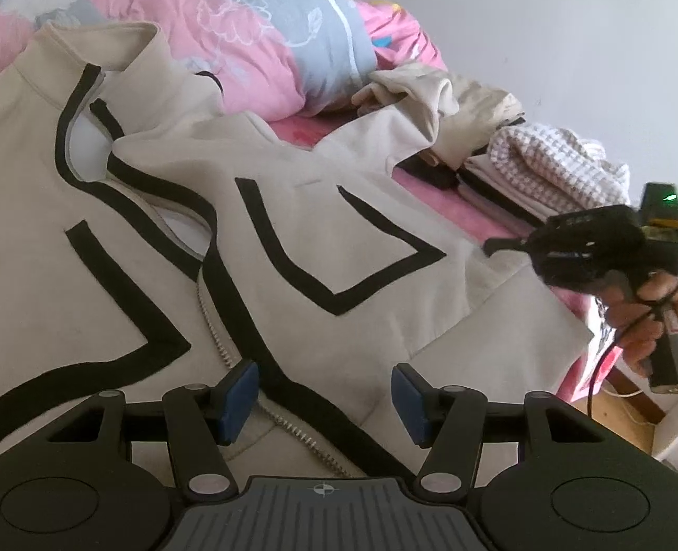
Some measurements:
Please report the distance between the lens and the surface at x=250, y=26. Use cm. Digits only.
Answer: 44.7
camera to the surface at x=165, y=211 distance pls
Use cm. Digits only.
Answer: 24.8
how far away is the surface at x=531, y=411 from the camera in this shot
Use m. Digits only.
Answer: 0.086
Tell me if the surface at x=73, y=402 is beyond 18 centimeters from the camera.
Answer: no
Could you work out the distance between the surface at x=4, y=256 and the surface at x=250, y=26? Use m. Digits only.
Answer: 0.439
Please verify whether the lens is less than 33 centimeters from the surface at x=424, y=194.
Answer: no
